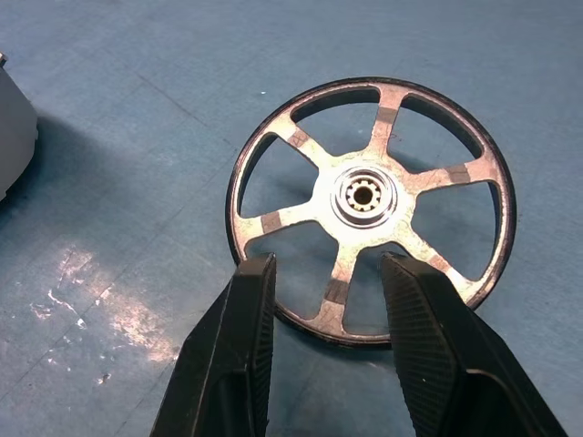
What is the distance between the camera and the spoked rotor located at (370, 208)?
Options: 10.5 cm | 6.0 cm
10.5 cm
Report the depth value at the surface at (25, 371).
Options: 6.0 cm | 12.6 cm
12.6 cm
Give me the range from the camera to the surface at (360, 331).
Options: 12.7 cm | 35.3 cm | 59.1 cm | 21.1 cm
12.7 cm
depth from camera for the surface at (26, 417)
Options: 11.8 cm | 5.7 cm
11.8 cm
What depth does the camera see the surface at (345, 421) at?
Options: 11.3 cm | 3.2 cm | 6.0 cm | 1.7 cm
11.3 cm
Roughly how far is the surface at (25, 371) from the spoked rotor located at (370, 208) in the actual scene?
Options: 28.2 cm | 13.1 cm
13.1 cm
Between the surface at (242, 269) and the surface at (66, 419), which is further from where the shot was taken?
Options: the surface at (66, 419) | the surface at (242, 269)
the surface at (66, 419)
